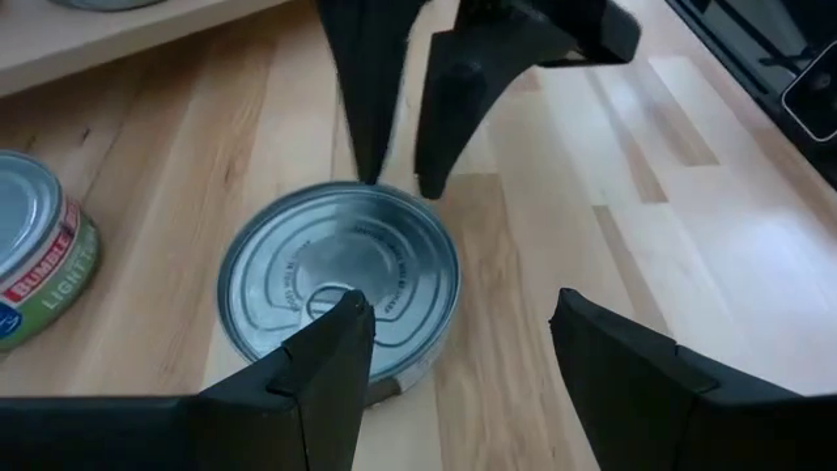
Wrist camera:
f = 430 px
<question>To get the green-labelled tin at (47, 230) out of the picture by the longest sideways route, do I slide it left or right?
(a) left (b) right</question>
<answer>(b) right</answer>
<question>Which image direction, left or right, takes a centred tool away from the top tin at (30, 187)?
(a) right (b) left</question>
<answer>(a) right</answer>
<question>Say the green-labelled tin at (47, 230) is blown rightward. Does it drift toward the edge or the middle of the image?
(a) the edge (b) the middle</question>
<answer>(b) the middle</answer>
